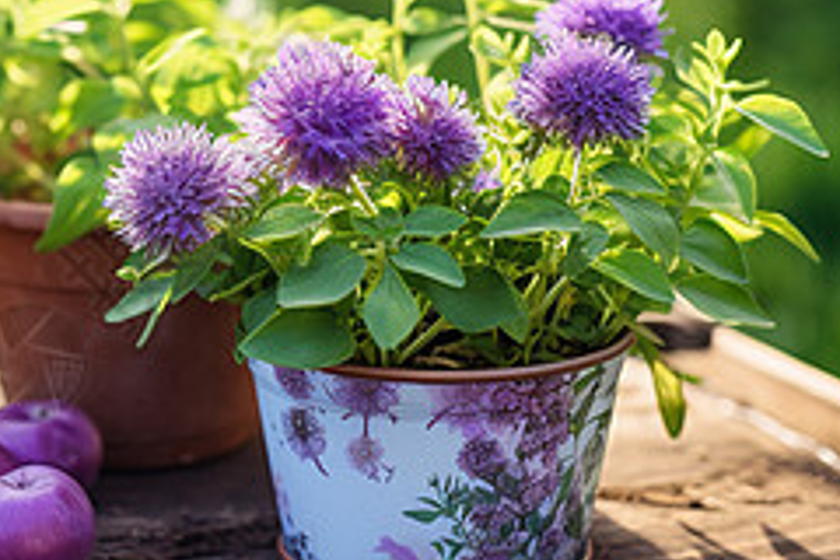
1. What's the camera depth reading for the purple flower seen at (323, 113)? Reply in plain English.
Maybe 86.9 cm.
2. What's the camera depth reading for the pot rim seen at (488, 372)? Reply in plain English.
Maybe 90.8 cm.
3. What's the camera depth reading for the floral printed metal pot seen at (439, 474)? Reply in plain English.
Maybe 92.2 cm.
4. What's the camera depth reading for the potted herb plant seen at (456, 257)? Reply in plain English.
Maybe 92.5 cm.
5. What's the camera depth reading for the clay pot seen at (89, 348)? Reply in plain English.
Maybe 106.2 cm.
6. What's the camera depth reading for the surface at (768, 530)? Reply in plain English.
Maybe 101.1 cm.
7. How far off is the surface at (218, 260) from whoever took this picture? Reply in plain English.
About 93.5 cm.
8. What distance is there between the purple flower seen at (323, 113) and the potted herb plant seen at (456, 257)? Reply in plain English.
I get 8.8 cm.
